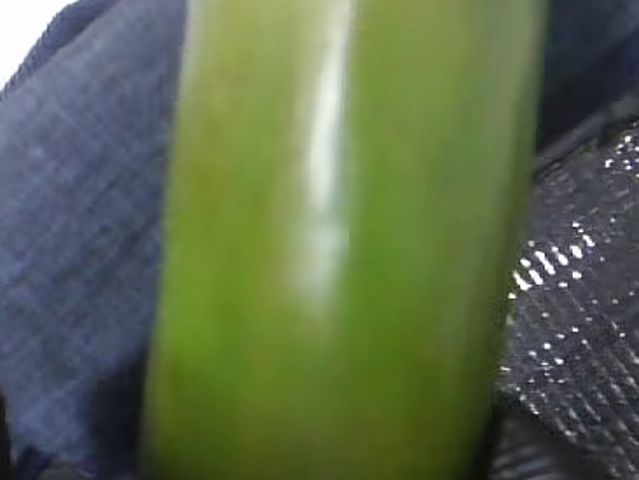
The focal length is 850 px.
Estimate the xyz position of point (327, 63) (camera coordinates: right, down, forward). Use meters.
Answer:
(0.001, -0.017, 0.085)

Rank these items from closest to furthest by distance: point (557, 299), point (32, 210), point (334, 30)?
point (334, 30)
point (32, 210)
point (557, 299)

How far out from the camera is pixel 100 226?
0.142m

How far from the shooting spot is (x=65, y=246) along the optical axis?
14.3cm

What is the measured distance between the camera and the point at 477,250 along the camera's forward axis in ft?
0.306

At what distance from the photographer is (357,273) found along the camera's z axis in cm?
8.8

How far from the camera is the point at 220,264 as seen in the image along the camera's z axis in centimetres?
9.3

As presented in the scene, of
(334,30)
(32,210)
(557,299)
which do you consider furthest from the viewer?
(557,299)

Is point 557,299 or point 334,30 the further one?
point 557,299

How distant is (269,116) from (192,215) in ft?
0.052

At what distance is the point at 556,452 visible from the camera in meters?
0.099

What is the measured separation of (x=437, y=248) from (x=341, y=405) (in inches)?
0.77

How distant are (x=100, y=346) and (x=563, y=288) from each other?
0.182 metres

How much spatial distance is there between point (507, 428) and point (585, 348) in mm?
184

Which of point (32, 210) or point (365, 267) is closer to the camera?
point (365, 267)

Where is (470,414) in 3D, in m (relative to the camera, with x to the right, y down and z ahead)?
(0.018, 0.021, 0.102)

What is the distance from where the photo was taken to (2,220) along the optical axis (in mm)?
143

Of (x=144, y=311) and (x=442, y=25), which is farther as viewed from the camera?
(x=144, y=311)

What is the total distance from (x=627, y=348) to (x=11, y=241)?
199 mm

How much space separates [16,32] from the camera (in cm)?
46.2

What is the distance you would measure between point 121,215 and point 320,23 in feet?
0.221

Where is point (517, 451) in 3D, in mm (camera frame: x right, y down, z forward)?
(23, 25, 102)

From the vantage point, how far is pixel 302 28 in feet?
0.282
